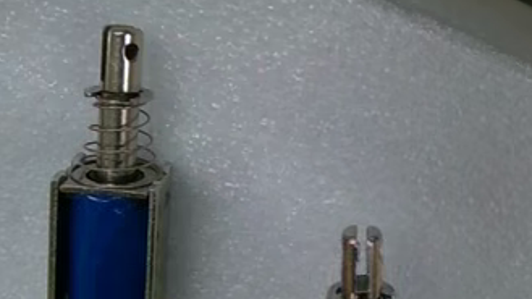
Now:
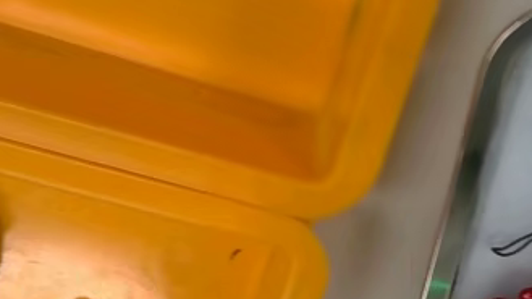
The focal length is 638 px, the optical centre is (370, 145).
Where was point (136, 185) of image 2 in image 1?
out of view
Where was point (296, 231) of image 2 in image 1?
out of view
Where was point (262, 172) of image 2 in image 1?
out of view
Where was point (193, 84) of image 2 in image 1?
out of view
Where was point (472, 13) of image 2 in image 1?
out of view
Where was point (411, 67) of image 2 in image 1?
out of view
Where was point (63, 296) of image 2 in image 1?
out of view
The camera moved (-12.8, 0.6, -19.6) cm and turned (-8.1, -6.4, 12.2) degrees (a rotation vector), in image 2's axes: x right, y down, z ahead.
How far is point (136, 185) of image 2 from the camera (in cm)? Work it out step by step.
In image 1: out of view, so can't triangulate
Depth ≈ 24.0 cm
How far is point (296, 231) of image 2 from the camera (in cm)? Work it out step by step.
In image 1: out of view, so can't triangulate
Depth ≈ 25.0 cm
